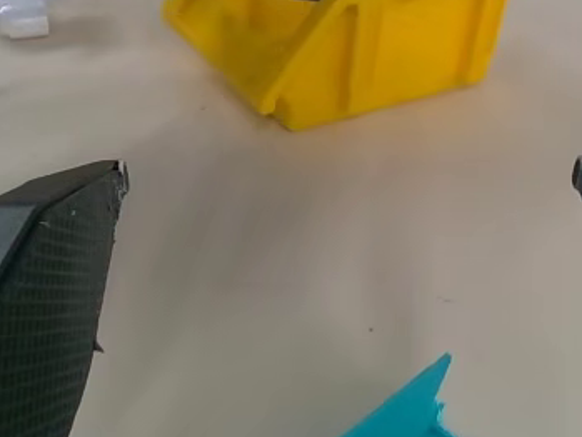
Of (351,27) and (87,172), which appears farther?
(351,27)

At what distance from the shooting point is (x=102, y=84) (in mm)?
368

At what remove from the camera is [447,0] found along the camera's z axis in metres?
0.338

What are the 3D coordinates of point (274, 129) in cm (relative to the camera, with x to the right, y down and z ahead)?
(-0.8, -4.7, 34.4)

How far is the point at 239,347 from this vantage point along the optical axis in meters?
0.229

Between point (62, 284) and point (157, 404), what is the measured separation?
0.456ft

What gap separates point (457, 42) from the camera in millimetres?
365

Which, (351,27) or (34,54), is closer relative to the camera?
(351,27)

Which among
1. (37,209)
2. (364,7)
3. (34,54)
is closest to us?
(37,209)

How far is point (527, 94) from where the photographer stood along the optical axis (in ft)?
1.304

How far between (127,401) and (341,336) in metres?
0.074

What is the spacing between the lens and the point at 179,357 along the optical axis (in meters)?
0.224

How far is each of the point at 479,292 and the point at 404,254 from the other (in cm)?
3.4

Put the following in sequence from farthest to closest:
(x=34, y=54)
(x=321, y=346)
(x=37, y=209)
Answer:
(x=34, y=54) > (x=321, y=346) > (x=37, y=209)

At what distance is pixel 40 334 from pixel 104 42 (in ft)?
1.212

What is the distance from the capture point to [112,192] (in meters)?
0.098

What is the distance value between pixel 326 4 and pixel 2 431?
26.3 cm

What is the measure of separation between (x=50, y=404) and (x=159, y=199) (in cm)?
21.7

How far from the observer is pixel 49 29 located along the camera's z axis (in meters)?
0.404

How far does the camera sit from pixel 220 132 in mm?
337

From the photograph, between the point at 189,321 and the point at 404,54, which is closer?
the point at 189,321

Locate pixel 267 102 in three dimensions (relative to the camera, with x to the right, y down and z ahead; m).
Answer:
(-0.011, -0.056, 0.315)

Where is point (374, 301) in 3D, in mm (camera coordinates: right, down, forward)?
(32, 31, 250)
